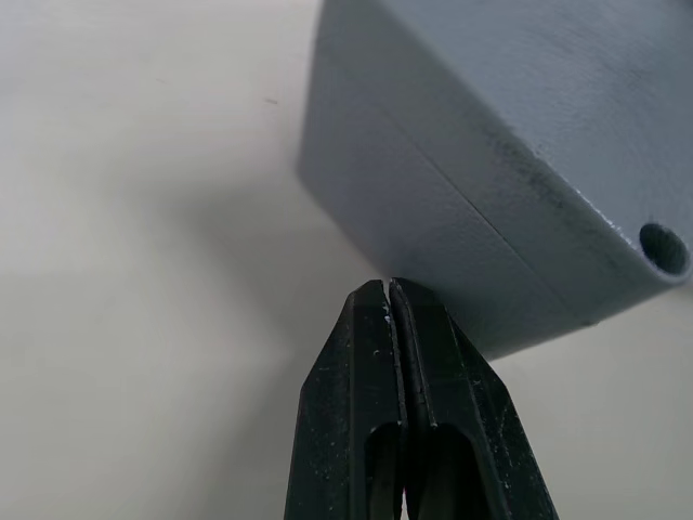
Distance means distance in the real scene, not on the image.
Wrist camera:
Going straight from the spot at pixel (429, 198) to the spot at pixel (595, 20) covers 4.8cm.
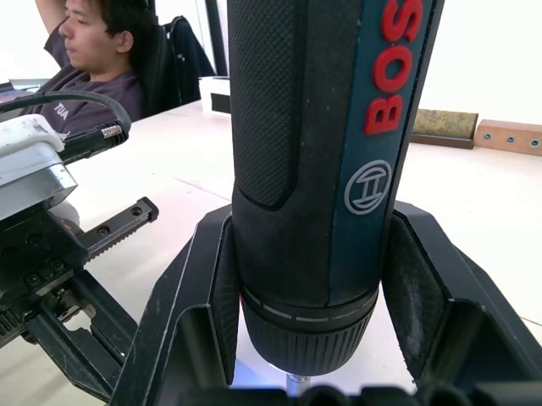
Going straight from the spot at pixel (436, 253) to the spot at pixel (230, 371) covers 4.9cm.
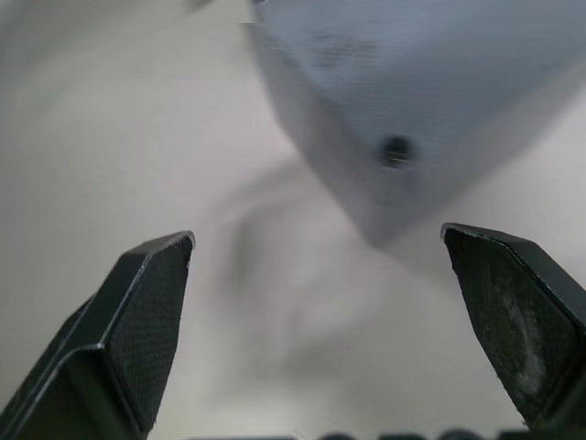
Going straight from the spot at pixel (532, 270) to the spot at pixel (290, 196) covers 9.0cm.
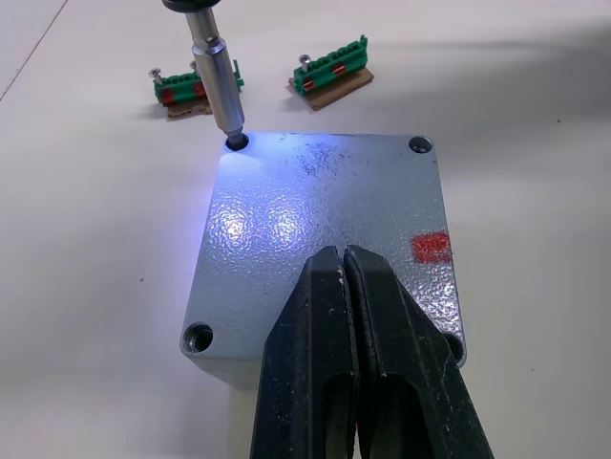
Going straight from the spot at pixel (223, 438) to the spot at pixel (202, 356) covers 5.6cm.
